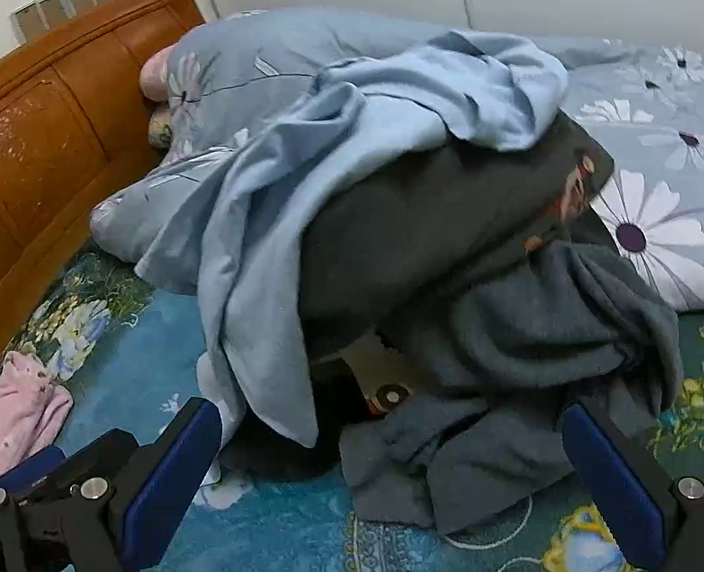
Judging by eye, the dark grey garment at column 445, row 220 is 20.7 cm from the camera.
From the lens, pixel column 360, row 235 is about 20.3 cm away.
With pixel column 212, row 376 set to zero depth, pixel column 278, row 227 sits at -20.6 cm.
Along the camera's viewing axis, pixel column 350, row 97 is 21.7 cm out.
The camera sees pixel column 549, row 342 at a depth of 20.8 cm.
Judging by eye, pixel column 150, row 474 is 7.7 cm from the camera.
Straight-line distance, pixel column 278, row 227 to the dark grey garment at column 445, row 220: 8.9 cm.
